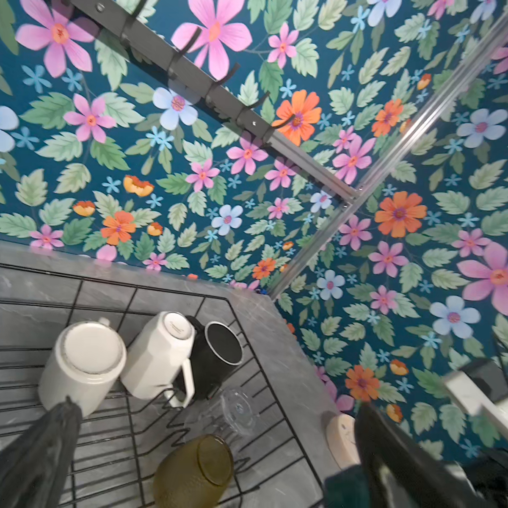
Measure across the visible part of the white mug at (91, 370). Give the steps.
True span: about 7.6 cm
Opposite edges: (52, 352), (114, 381)
Span in pixels = sqrt((114 - 52)^2 + (381 - 352)^2) = 68 px
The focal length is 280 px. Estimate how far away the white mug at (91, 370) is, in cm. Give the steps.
Depth = focal length * true span / span in pixels = 280 * 7.6 / 68 = 31.3 cm
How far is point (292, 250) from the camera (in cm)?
93.3
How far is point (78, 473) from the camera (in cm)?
33.8
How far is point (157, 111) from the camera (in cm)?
50.8
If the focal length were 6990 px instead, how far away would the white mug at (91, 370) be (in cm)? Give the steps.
Depth = focal length * true span / span in pixels = 6990 * 7.6 / 68 = 781.2 cm
